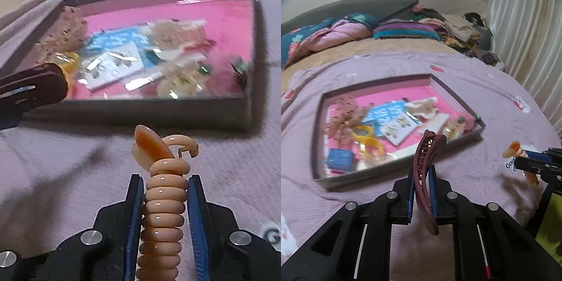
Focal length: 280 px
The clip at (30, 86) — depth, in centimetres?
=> 19.2 centimetres.
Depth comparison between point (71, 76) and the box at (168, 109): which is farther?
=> Point (71, 76).
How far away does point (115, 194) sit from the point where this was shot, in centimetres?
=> 21.8 centimetres.
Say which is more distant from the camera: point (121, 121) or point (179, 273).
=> Point (121, 121).
